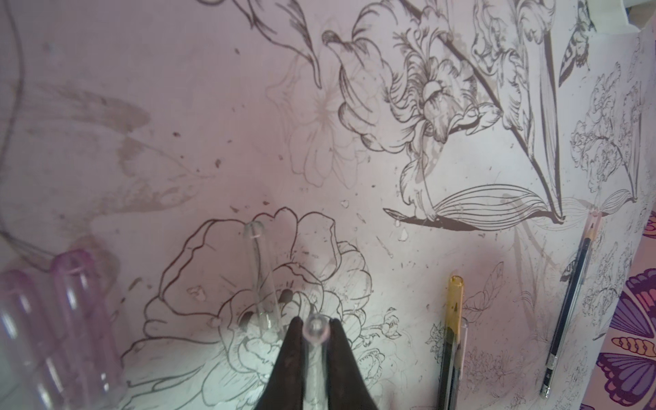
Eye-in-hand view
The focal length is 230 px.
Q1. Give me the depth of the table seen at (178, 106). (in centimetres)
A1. Around 7.5 centimetres.

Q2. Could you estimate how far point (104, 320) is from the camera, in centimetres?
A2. Approximately 7.5 centimetres.

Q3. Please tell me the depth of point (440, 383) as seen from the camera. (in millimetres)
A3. It's roughly 180 millimetres from the lens.

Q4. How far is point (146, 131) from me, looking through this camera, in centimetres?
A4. Around 7.2 centimetres.

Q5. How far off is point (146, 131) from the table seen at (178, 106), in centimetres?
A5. It comes to 1.2 centimetres.

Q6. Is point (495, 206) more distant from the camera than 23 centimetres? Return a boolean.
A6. False

